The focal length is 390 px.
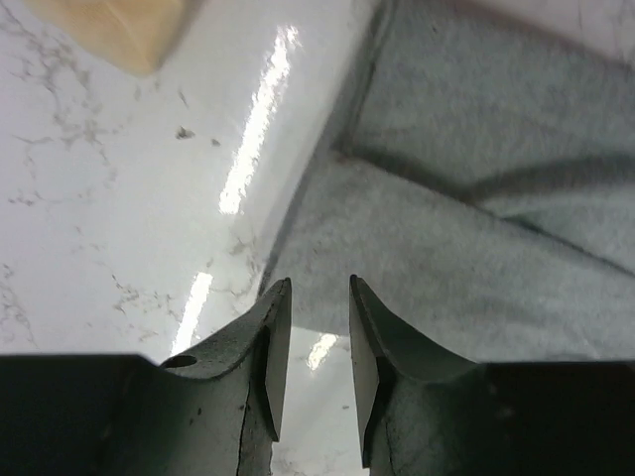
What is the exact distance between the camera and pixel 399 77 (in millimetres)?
161

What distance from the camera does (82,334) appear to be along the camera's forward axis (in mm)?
268

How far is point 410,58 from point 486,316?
140 millimetres

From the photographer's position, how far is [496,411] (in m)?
0.032

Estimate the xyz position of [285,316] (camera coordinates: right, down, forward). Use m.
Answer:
(-0.012, 0.024, 0.121)

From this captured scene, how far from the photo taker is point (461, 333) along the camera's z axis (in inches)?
8.31

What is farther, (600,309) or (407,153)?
(600,309)

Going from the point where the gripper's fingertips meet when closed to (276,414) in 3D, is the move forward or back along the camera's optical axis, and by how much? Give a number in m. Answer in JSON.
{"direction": "back", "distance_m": 0.047}

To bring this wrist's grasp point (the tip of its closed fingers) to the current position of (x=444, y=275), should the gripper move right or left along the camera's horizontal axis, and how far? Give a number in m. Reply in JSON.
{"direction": "right", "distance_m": 0.065}

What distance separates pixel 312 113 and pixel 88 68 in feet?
0.341

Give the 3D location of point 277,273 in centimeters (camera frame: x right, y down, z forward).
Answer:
(-2.3, 1.6, 19.1)

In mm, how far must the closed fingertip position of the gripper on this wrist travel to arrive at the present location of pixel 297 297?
51

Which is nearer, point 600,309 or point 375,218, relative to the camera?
point 375,218

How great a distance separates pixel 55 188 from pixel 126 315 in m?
0.092

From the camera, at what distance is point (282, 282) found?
0.141 metres

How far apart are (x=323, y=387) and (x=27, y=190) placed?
8.69 inches

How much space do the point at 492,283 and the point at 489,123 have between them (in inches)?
3.33

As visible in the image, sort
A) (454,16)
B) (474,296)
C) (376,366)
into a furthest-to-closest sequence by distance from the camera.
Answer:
(474,296) > (454,16) > (376,366)

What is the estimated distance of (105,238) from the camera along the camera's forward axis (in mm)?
223

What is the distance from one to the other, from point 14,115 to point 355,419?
0.938 ft

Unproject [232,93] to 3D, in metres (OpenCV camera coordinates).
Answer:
(-0.041, -0.067, 0.176)

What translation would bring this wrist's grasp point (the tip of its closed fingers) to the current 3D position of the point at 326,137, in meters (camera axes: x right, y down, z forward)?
(0.003, -0.066, 0.032)

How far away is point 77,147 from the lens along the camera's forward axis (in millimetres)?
195

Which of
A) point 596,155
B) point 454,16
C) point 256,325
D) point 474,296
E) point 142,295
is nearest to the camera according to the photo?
point 256,325

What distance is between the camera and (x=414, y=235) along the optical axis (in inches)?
7.45

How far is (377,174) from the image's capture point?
0.172 m
